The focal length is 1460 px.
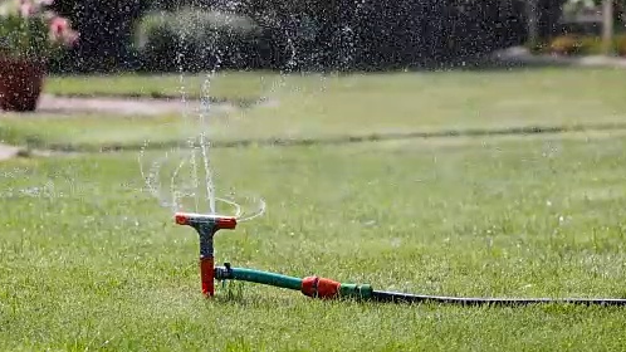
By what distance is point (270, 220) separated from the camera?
5.88 meters

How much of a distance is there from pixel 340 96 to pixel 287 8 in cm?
315

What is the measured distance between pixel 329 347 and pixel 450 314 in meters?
0.51

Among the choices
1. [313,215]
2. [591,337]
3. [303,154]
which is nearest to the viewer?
[591,337]

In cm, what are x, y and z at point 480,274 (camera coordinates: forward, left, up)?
(475, -55, -32)

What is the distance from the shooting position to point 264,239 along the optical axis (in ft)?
17.9

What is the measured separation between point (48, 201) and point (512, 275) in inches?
93.0

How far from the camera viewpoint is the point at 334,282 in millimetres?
4396

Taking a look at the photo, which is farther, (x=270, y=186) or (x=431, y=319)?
(x=270, y=186)

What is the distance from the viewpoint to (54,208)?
20.1ft

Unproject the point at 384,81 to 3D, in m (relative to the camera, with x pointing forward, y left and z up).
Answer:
(12.96, -0.63, 0.84)

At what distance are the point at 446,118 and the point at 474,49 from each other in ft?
19.1

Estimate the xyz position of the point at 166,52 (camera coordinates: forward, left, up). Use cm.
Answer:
(1463, 147, 124)

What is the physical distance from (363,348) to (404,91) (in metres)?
8.45

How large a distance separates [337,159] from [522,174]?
1.13 meters

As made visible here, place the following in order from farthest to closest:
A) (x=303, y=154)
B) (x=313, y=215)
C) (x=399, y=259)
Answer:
(x=303, y=154)
(x=313, y=215)
(x=399, y=259)

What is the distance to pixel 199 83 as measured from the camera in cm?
1326

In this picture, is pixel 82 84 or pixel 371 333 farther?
pixel 82 84

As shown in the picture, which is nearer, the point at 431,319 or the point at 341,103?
the point at 431,319

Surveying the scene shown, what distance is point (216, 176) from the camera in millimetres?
7202

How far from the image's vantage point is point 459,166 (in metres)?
7.62

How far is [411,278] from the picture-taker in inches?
185

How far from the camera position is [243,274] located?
4277 mm
